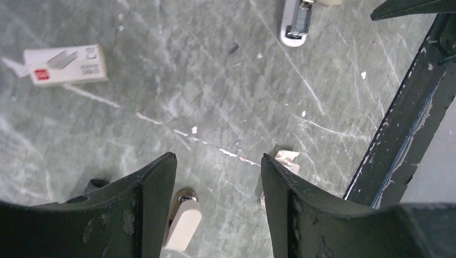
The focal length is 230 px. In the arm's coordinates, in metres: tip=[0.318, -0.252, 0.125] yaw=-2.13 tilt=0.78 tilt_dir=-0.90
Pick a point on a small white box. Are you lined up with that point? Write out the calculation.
Small white box: at (71, 64)
Spot straight below the gripper: (190, 130)
Error right in the image ≈ -0.103 m
Error up in the image ≈ 0.064 m
Image right, in the arm's axes = (cos(yaw), sin(yaw)) = (cos(-2.13), sin(-2.13)) = (-0.531, -0.848)
Image up, in the arm's axes = (-sin(yaw), cos(yaw)) = (0.848, -0.531)
Move = error right × image right + error up × image up = -0.103 × (-0.531, -0.848) + 0.064 × (0.848, -0.531) = (0.109, 0.053) m
Target = tip + move = (0.318, -0.252) + (0.109, 0.053) = (0.427, -0.199) m
Length of the move = √(0.109² + 0.053²) = 0.121 m
Lined up (within 0.02 m)? 0.121 ≥ 0.02, so no
